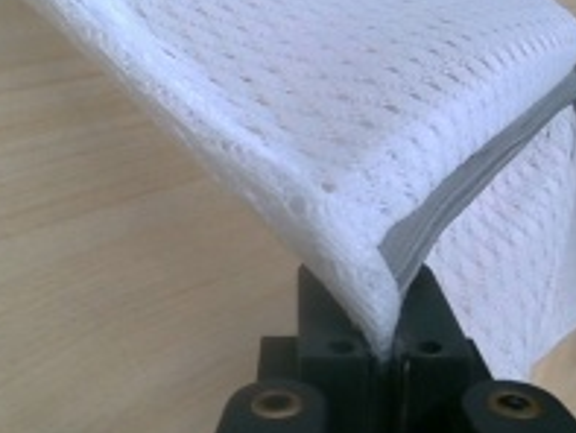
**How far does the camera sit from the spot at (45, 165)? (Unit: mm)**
~132 millimetres

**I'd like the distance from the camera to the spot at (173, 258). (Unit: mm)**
~144 millimetres

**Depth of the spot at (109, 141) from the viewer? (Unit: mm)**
~145 millimetres

